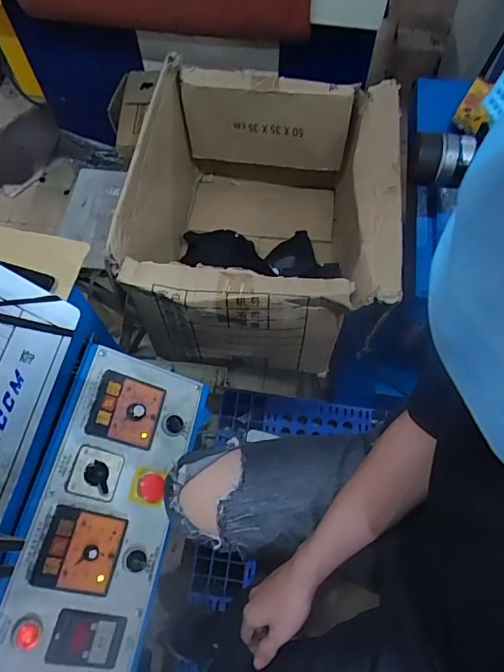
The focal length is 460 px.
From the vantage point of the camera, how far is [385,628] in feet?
1.611

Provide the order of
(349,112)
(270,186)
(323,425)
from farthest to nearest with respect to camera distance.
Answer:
1. (323,425)
2. (270,186)
3. (349,112)

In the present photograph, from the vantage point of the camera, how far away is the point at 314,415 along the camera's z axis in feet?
4.586

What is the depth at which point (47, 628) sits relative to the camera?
552 mm

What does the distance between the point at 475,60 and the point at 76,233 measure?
1456mm

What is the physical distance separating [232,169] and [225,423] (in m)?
0.728

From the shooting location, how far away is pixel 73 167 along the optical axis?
74.92 inches

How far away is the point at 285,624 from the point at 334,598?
119mm

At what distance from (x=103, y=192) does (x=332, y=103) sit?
1.931ft

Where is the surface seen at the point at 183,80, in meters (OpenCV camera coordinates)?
(-0.134, -0.497, 0.892)

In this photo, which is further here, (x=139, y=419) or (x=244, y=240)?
(x=244, y=240)

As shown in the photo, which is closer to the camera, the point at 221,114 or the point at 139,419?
the point at 139,419

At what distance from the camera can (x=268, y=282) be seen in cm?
68.3

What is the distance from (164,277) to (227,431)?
788 mm

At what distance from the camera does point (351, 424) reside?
54.31 inches

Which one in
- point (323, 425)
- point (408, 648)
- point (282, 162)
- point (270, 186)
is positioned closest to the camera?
point (408, 648)

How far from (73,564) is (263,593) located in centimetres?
24.9

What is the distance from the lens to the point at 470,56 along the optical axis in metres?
1.582

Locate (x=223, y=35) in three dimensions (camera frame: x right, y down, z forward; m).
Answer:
(-0.089, -0.951, 1.450)

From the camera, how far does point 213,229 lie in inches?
42.06

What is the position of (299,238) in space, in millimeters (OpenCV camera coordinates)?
(102, -210, 989)

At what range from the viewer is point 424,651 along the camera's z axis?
1.481ft
